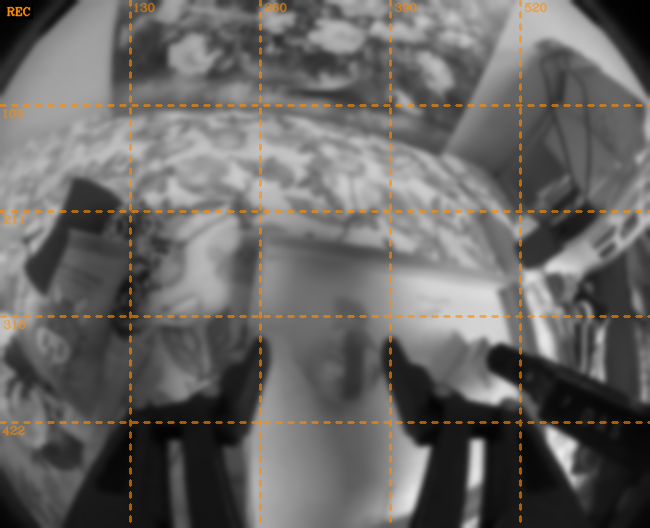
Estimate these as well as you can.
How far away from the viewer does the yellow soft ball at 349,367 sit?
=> 14.7 cm
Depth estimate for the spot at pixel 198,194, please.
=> 20.6 cm
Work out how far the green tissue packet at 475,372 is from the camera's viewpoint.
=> 16.5 cm
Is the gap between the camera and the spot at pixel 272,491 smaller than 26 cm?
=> Yes
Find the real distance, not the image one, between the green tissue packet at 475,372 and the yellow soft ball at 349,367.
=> 11.1 cm
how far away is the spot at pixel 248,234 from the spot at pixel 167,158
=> 15.2 cm
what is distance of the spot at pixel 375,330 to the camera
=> 18.8 cm
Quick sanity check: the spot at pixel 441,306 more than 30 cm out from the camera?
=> No
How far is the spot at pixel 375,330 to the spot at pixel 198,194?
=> 20.1 cm
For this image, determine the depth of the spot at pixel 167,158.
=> 21.8 cm
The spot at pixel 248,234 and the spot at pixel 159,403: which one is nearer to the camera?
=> The spot at pixel 159,403
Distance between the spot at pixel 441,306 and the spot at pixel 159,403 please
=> 24.5 cm
